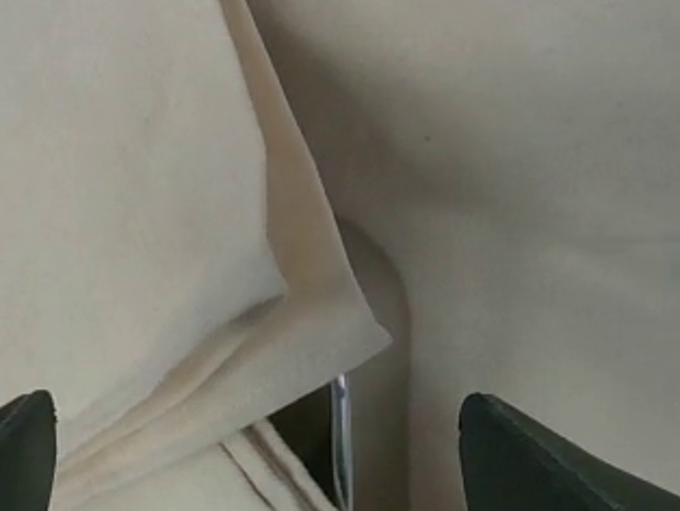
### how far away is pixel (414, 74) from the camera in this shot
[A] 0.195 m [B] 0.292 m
A

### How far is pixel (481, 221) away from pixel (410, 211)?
0.018 m.

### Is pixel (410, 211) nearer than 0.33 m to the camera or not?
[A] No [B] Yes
B

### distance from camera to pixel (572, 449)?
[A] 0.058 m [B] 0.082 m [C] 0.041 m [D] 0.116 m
D

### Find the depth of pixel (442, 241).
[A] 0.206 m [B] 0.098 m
A

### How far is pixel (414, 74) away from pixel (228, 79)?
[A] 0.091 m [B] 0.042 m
B

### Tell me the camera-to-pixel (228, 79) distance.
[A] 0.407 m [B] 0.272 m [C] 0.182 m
C

